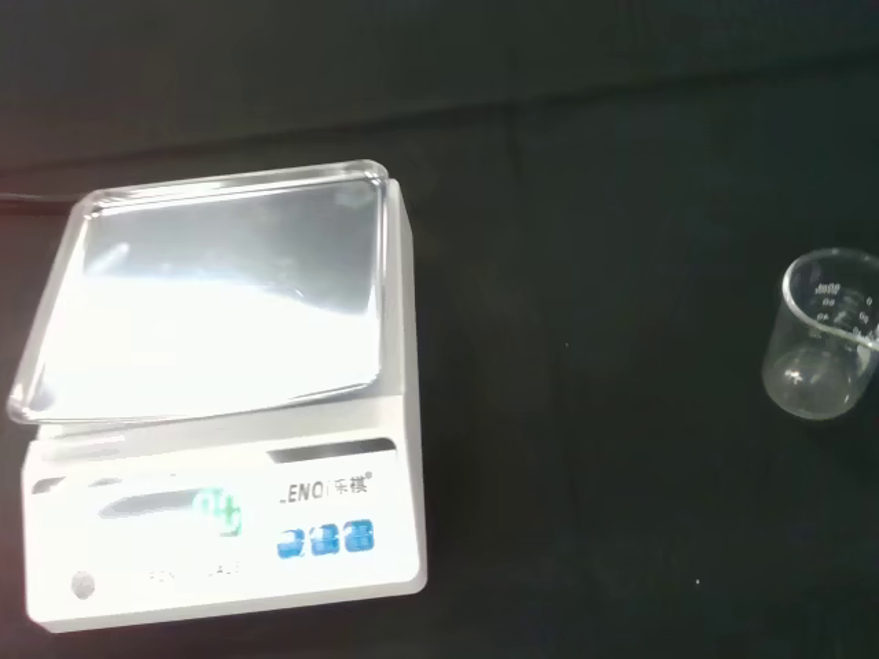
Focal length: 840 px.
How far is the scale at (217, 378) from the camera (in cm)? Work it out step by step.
True size ≈ 19.5 cm
Edges: (12, 414), (417, 377)
Apparent size = sqrt((417 - 12)^2 + (414 - 377)^2) = 407 px
Depth = focal length * true size / apparent size = 840 * 19.5 / 407 = 40.2 cm
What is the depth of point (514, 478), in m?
0.433
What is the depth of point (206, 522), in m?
0.397
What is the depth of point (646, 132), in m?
0.581
